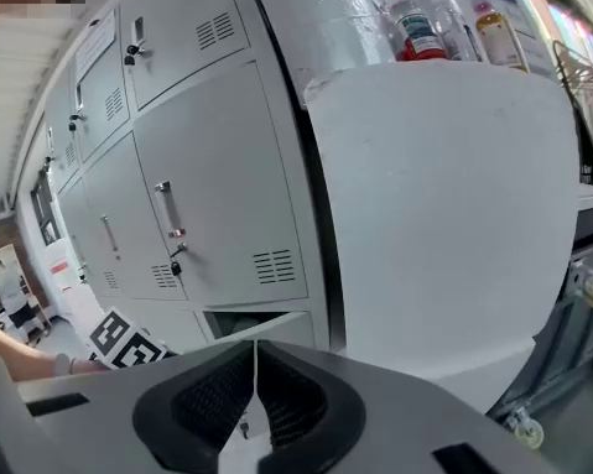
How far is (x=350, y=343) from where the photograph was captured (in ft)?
1.003

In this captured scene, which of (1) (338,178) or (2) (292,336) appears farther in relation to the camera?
(2) (292,336)

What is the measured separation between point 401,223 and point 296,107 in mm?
229

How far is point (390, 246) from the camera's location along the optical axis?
0.245 metres

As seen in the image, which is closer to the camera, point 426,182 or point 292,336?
point 426,182

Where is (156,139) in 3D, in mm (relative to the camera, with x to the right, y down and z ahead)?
(-260, -197, 279)

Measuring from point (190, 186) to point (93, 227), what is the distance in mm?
422

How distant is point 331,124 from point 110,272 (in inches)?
27.60

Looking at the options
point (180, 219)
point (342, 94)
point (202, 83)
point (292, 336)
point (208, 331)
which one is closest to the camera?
point (342, 94)

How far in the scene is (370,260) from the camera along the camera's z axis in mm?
256

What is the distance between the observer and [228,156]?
281 millimetres

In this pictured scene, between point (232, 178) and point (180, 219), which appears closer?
point (232, 178)

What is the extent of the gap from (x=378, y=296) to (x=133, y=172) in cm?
52.8

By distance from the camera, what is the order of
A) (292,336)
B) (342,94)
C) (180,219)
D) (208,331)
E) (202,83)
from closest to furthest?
(342,94)
(202,83)
(180,219)
(292,336)
(208,331)

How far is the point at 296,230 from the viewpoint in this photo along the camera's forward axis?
307mm

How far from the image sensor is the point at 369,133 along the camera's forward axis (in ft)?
0.681

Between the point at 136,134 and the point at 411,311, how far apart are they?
60.5cm

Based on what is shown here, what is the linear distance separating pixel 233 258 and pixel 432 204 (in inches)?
12.66

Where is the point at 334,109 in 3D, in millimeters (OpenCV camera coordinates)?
(50, -151, 204)

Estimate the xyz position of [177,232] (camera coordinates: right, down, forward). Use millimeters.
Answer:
(-236, -12, 329)

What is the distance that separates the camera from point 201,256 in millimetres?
341

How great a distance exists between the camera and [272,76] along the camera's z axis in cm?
24.0

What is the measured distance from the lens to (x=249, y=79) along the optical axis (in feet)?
0.795
